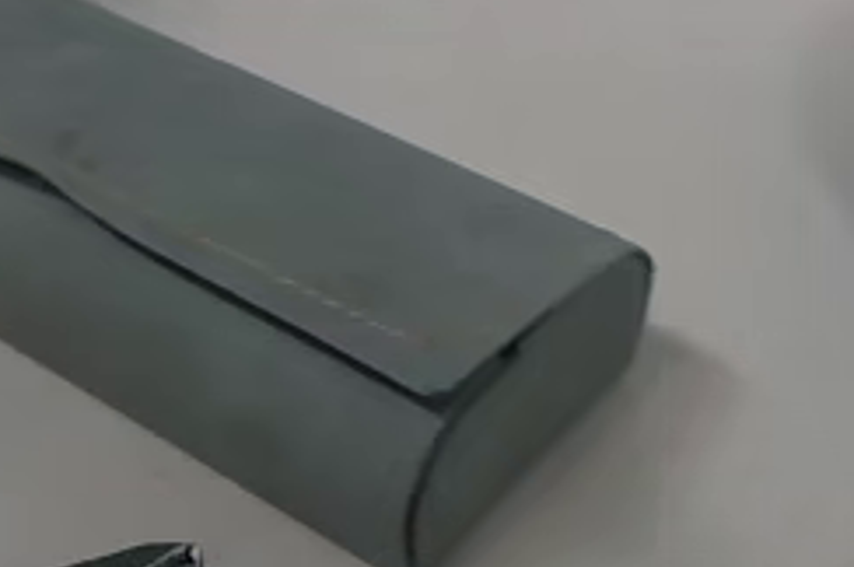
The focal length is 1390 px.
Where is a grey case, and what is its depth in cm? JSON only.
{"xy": [362, 327], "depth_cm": 16.4}
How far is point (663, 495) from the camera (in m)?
0.189
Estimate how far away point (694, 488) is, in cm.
19.0
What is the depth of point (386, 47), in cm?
26.5
